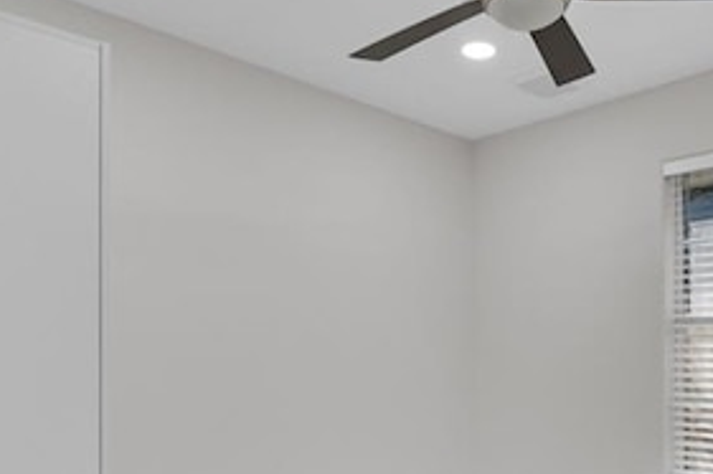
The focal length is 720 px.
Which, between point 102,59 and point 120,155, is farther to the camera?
point 120,155

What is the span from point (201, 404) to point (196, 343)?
27cm

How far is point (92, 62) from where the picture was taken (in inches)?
66.1

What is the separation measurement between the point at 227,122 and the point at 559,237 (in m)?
1.84

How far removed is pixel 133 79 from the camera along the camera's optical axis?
10.9 ft

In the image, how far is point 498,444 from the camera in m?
4.15

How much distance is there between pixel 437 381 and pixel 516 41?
1989 mm

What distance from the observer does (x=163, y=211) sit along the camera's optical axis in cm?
330

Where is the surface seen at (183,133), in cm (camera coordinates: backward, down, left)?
(-343, -43, 72)

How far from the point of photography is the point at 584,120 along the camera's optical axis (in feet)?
12.9

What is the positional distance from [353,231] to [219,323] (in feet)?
3.04

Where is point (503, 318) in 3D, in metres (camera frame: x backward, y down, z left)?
(-4.24, 0.50, -0.90)

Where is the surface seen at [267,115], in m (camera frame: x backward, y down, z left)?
(-3.71, -0.56, 0.39)

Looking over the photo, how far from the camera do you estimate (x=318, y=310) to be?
372 cm

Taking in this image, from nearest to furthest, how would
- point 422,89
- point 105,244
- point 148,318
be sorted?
1. point 105,244
2. point 148,318
3. point 422,89

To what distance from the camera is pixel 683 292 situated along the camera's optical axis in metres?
3.41

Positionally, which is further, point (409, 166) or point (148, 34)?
point (409, 166)

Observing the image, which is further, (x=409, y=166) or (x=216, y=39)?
(x=409, y=166)

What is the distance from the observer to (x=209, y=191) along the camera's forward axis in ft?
11.3

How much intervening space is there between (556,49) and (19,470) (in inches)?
72.8

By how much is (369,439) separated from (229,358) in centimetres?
93

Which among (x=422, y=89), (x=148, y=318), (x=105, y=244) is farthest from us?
(x=422, y=89)

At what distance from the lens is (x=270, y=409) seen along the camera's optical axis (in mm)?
3473
